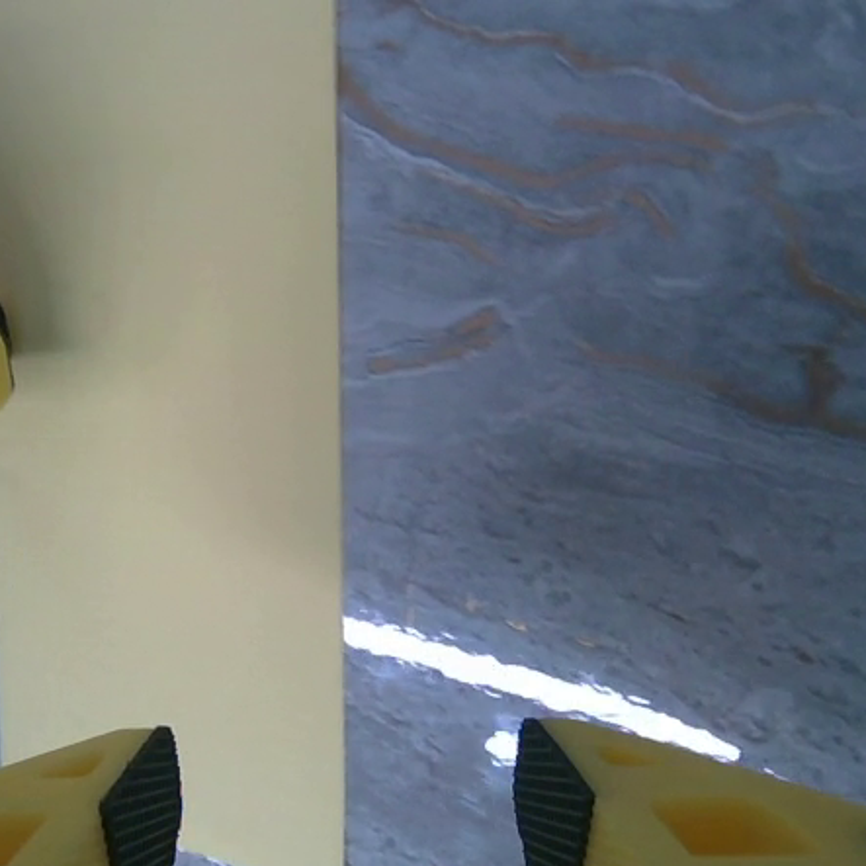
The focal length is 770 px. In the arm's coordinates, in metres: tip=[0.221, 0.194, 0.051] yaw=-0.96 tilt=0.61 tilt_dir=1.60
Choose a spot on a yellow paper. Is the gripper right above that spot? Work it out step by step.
Yellow paper: pixel (147, 141)
Going straight down, the gripper lands at: (465, 655)
Error right in the image: about -0.061 m
Error up in the image: about 0.091 m
Image right, in the arm's axes = (cos(yaw), sin(yaw)) = (cos(-0.96), sin(-0.96)) = (0.574, -0.819)
Image up, in the arm's axes = (-sin(yaw), cos(yaw)) = (0.819, 0.574)
Move = error right * image right + error up * image up = -0.061 * (0.574, -0.819) + 0.091 * (0.819, 0.574) = (0.040, 0.102) m
Goal = tip + move = (0.221, 0.194) + (0.040, 0.102) = (0.261, 0.296) m
Distance to move = sqrt(0.040^2 + 0.102^2) = 0.110 m
Lined up (within 0.02 m)? 0.110 >= 0.02, so no
